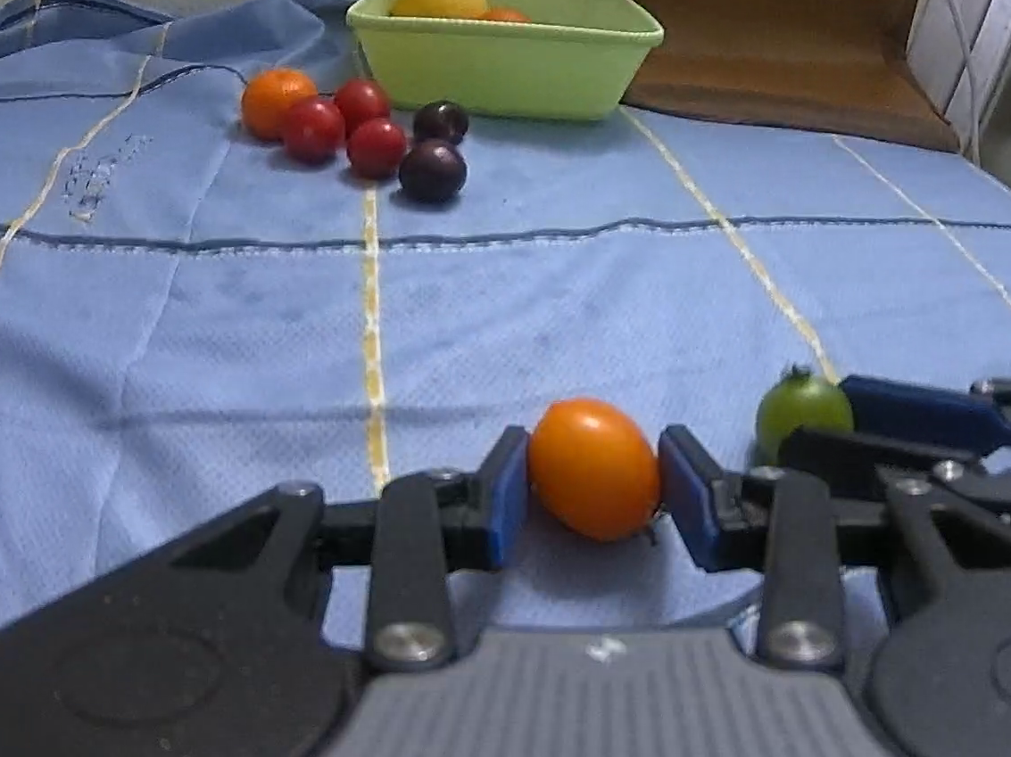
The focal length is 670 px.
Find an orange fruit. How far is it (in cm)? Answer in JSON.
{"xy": [591, 463], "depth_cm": 14.3}
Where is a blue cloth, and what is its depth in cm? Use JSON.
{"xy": [160, 354], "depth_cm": 16.5}
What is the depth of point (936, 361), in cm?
25.0
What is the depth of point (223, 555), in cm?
7.3
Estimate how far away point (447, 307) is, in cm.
21.3
